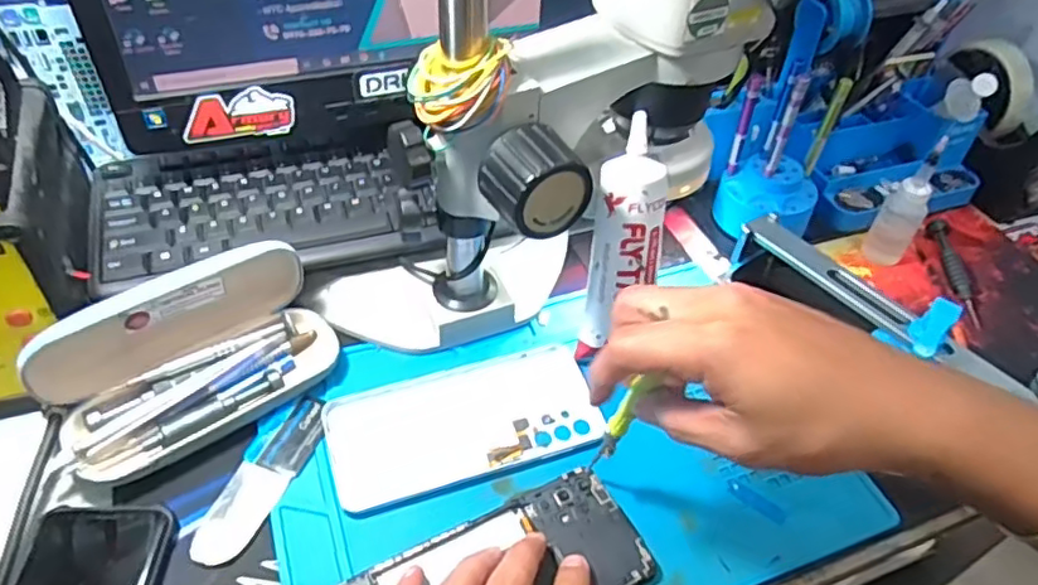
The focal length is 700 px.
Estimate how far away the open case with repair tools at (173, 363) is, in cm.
41.9
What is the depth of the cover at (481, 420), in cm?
44.1
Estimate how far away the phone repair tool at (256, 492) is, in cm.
40.8
